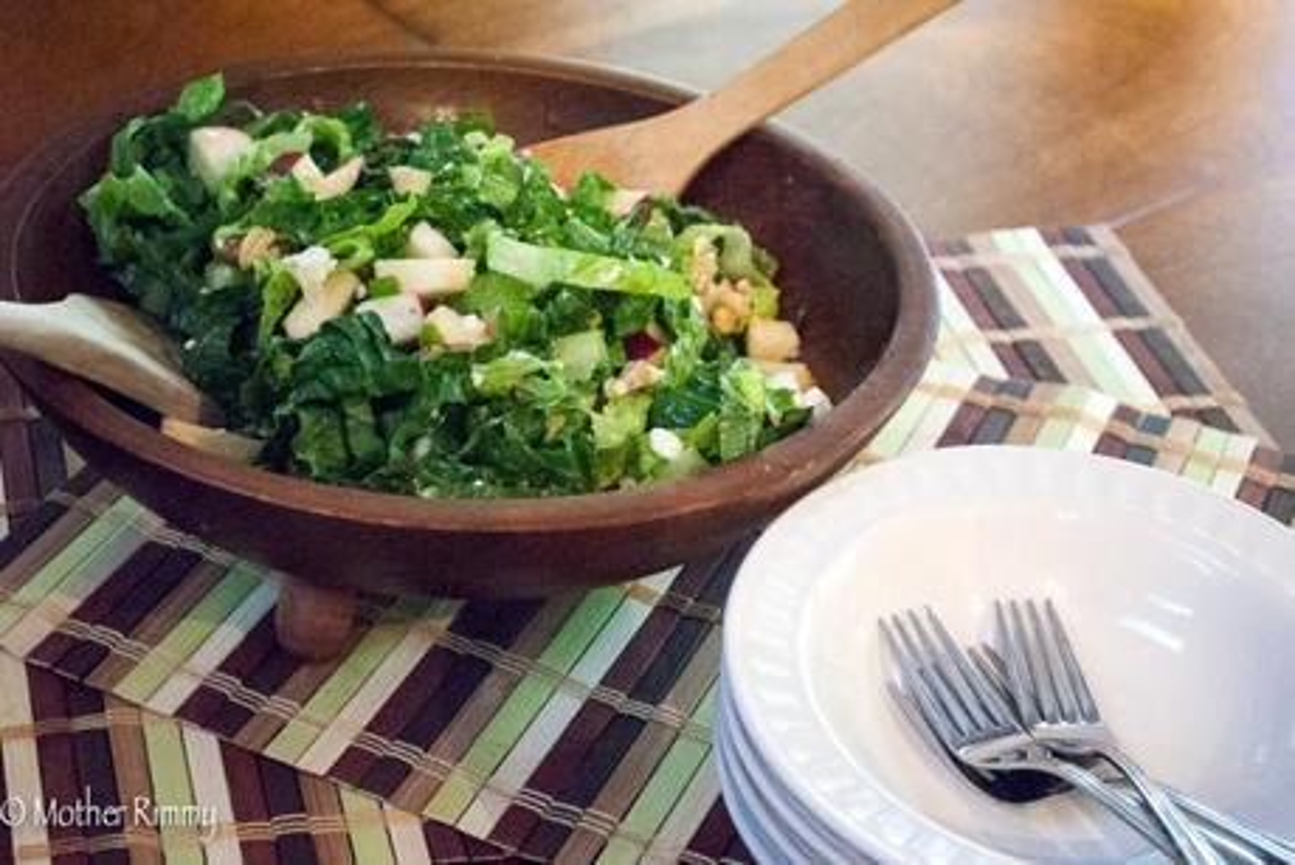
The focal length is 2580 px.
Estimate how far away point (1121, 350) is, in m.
1.14
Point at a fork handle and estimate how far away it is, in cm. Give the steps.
Position in the image: (1110, 801)
Endpoints: (1048, 759), (1175, 846)
Size in the image = sqrt((1175 - 1048)**2 + (846 - 759)**2) = 154 px
True size ~ 4.7 cm
Depth = focal length * true size / size in the image = 2580 * 4.7 / 154 = 78.7 cm
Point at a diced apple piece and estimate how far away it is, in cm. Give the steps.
Position in the image: (429, 274)
Endpoints: (375, 271), (471, 277)
Size in the image = sqrt((471 - 375)**2 + (277 - 271)**2) = 96 px
True size ~ 3.5 cm
Depth = focal length * true size / size in the image = 2580 * 3.5 / 96 = 94.1 cm
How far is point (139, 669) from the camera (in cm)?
91.7
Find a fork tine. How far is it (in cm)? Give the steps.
Position in the image: (1037, 663)
Endpoints: (1014, 601), (1054, 722)
Size in the image = sqrt((1054 - 1014)**2 + (722 - 601)**2) = 127 px
True size ~ 4.1 cm
Depth = focal length * true size / size in the image = 2580 * 4.1 / 127 = 83.3 cm
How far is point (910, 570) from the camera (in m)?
0.86
